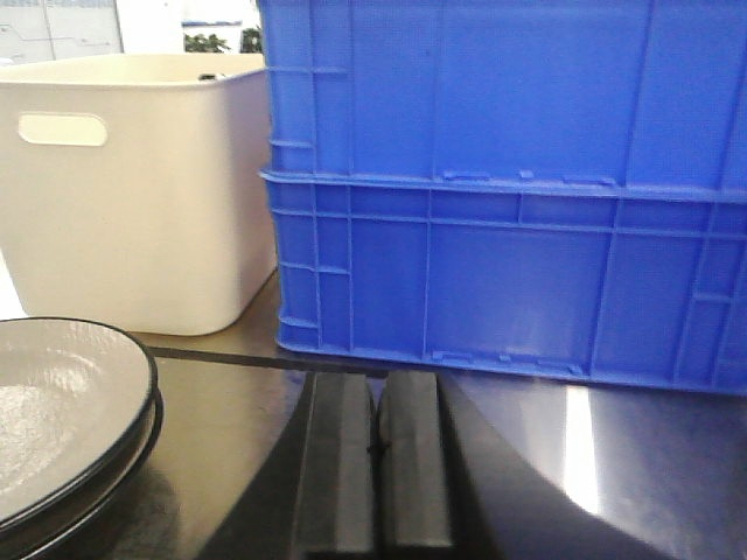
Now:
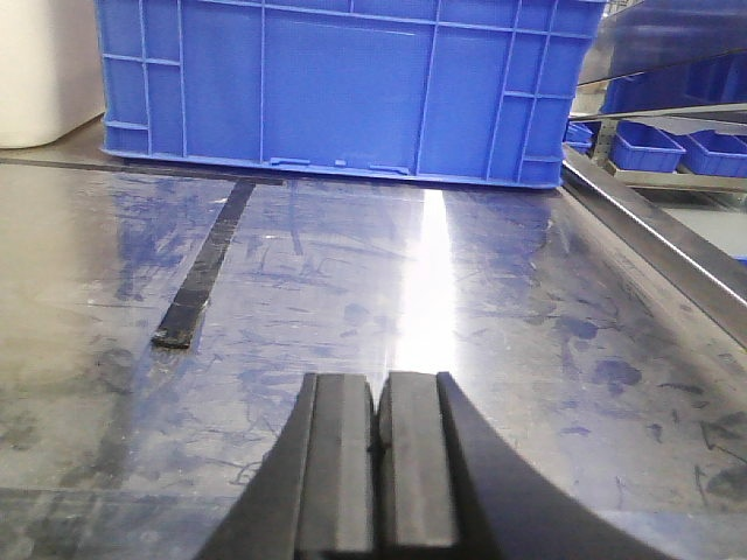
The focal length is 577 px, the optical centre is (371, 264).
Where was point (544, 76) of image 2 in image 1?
[744, 280]
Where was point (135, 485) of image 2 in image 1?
out of view
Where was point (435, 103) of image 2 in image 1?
[612, 305]
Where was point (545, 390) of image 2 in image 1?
out of view
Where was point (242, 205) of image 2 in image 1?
hidden
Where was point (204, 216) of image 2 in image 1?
hidden
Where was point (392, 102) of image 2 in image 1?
[563, 303]
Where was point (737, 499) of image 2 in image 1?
out of view
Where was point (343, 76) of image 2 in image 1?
[510, 280]
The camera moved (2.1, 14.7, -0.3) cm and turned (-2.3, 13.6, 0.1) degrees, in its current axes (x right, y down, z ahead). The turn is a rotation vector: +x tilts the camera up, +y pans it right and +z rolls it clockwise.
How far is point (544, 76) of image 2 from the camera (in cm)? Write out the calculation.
Match in image 1: (744, 280)
Lens distortion: small
With the camera's turn undone = (744, 280) rotated by (2.3, -13.6, -0.1) degrees = (573, 256)
Disparity in y = 256 - 76 = 180 px
Pixels from centre = 256 - 264 = -8 px
Depth = (focal length * move down - pixels from centre * move ahead) / disparity = (577 * 14.7 - (-8) * (-0.3)) / 180 = (8481.9 - 2.4) / 180 = 8479.5 / 180 = 47.1 cm
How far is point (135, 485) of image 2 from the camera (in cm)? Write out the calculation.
Match in image 1: out of view, so can't triangulate
Depth by eye: about 20.1 cm
